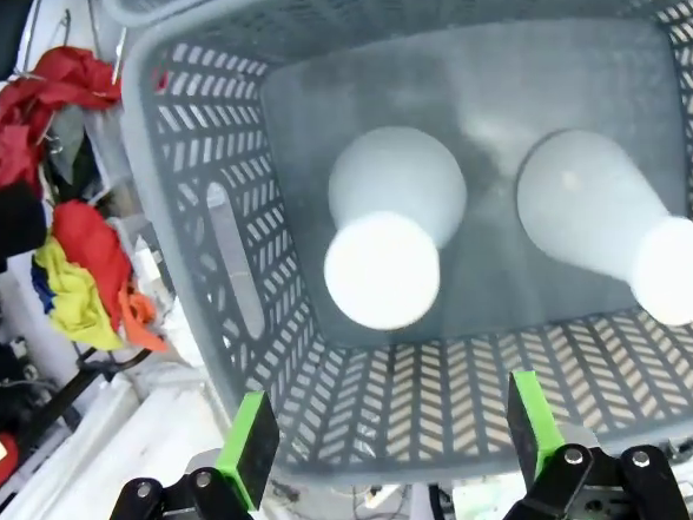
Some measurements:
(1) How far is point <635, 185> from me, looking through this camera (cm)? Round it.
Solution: In camera coordinates, point <635, 185> has a depth of 17 cm.
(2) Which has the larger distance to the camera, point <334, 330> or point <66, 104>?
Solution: Depth comparison of point <334, 330> and point <66, 104>: the farther is point <66, 104>.
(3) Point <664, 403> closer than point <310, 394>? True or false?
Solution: true
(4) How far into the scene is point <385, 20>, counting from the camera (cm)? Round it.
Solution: Along the camera's viewing axis, point <385, 20> is 20 cm out.
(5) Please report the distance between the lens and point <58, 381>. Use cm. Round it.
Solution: Measured from the camera, point <58, 381> is 173 cm away.
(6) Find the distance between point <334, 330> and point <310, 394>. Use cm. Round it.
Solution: The direct distance between point <334, 330> and point <310, 394> works out to 6 cm.
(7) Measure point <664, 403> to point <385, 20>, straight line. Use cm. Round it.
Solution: A straight line from point <664, 403> to point <385, 20> would be 25 cm long.
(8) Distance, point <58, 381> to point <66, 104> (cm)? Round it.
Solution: The vector from point <58, 381> to point <66, 104> has a length of 139 cm.
